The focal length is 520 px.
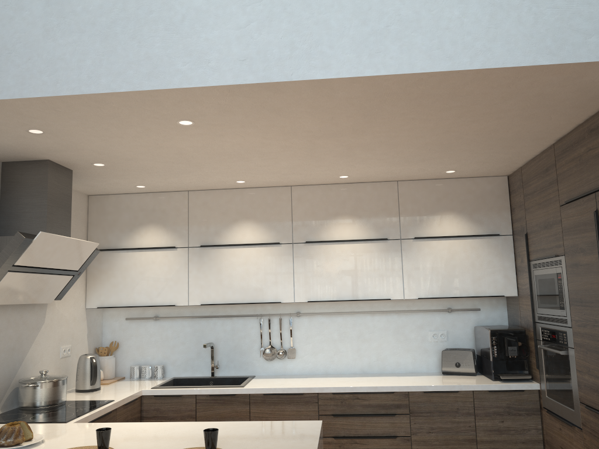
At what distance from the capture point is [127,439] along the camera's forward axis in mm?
2488

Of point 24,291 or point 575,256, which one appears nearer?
point 575,256

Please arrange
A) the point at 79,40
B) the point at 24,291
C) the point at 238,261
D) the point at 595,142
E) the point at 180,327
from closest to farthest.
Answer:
the point at 79,40 < the point at 595,142 < the point at 24,291 < the point at 238,261 < the point at 180,327

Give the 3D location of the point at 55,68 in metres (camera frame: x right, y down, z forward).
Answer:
(-1.07, -0.69, 2.27)

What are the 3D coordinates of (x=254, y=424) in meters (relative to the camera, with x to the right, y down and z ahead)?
(-0.23, 1.04, 2.71)

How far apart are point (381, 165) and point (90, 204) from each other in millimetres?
2455

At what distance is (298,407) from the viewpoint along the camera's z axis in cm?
375

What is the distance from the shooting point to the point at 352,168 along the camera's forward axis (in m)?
3.73

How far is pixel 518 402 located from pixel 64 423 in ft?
9.61

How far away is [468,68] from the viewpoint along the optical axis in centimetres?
211

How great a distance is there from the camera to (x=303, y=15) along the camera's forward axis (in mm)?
2203

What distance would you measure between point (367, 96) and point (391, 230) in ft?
6.29

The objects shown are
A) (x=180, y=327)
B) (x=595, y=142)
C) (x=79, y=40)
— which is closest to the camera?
(x=79, y=40)

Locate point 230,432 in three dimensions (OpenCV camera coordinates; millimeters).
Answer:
(-342, 1027, 2562)

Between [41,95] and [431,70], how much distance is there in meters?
1.67

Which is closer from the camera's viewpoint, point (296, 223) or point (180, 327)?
point (296, 223)

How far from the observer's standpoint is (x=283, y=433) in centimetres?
251

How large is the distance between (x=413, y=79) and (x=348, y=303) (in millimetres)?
2550

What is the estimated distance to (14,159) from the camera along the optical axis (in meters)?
3.24

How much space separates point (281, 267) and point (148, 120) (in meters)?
1.88

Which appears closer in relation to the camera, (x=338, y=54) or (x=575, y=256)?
(x=338, y=54)

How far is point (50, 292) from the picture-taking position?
3.52 metres

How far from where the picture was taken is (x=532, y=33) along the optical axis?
2108 millimetres
